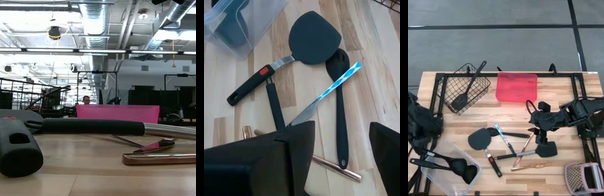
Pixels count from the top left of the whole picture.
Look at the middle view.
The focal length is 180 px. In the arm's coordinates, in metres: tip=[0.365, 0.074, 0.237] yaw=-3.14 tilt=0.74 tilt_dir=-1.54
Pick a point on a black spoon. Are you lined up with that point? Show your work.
Black spoon: at (339, 98)
Where the gripper would land if lowered straight down: (335, 156)
Gap right in the image ≈ 0.010 m
Gap up in the image ≈ 0.117 m
Image right, in the arm's axes = (cos(yaw), sin(yaw)) = (cos(-3.14), sin(-3.14)) = (-1.000, -0.002)
Image up, in the arm's axes = (-sin(yaw), cos(yaw)) = (0.002, -1.000)
Move = gap right × image right + gap up × image up = 0.010 × (-1.000, -0.002) + 0.117 × (0.002, -1.000) = (-0.010, -0.117) m
Goal = tip + move = (0.365, 0.074) + (-0.010, -0.117) = (0.355, -0.043) m
Length of the move = √((-0.010)² + (-0.117)²) = 0.117 m
Lined up (within 0.02 m)? 0.117 ≥ 0.02, so no
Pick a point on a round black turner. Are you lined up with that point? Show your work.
Round black turner: at (314, 37)
Where the gripper would land if lowered straight down: (335, 156)
Gap right in the image ≈ -0.044 m
Gap up in the image ≈ 0.256 m
Image right, in the arm's axes = (cos(yaw), sin(yaw)) = (cos(-3.14), sin(-3.14)) = (-1.000, -0.002)
Image up, in the arm's axes = (-sin(yaw), cos(yaw)) = (0.002, -1.000)
Move = gap right × image right + gap up × image up = -0.044 × (-1.000, -0.002) + 0.256 × (0.002, -1.000) = (0.045, -0.256) m
Goal = tip + move = (0.365, 0.074) + (0.045, -0.256) = (0.410, -0.182) m
Length of the move = √(0.045² + (-0.256)²) = 0.260 m
Lined up (within 0.02 m)? 0.260 ≥ 0.02, so no
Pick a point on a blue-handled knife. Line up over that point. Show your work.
Blue-handled knife: at (334, 86)
Where the gripper would land if lowered straight down: (335, 156)
Gap right in the image ≈ -0.001 m
Gap up in the image ≈ 0.137 m
Image right, in the arm's axes = (cos(yaw), sin(yaw)) = (cos(-3.14), sin(-3.14)) = (-1.000, -0.002)
Image up, in the arm's axes = (-sin(yaw), cos(yaw)) = (0.002, -1.000)
Move = gap right × image right + gap up × image up = -0.001 × (-1.000, -0.002) + 0.137 × (0.002, -1.000) = (0.001, -0.137) m
Goal = tip + move = (0.365, 0.074) + (0.001, -0.137) = (0.366, -0.063) m
Length of the move = √(0.001² + (-0.137)²) = 0.137 m
Lined up before moving (within 0.02 m)? 0.137 ≥ 0.02, so no
